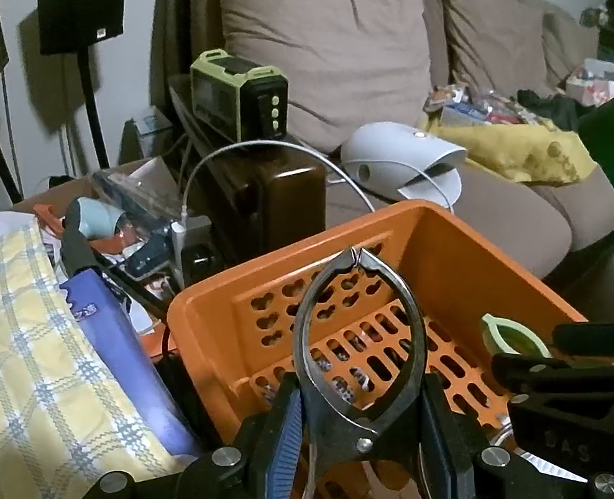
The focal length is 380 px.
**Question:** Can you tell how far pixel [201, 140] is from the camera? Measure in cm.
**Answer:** 46

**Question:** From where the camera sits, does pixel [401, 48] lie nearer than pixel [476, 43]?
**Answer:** yes

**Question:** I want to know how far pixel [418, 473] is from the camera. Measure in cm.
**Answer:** 10

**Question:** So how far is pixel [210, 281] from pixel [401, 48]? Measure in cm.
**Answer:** 80

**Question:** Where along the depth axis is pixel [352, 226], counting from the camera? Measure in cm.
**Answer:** 30

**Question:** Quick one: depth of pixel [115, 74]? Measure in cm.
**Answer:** 82

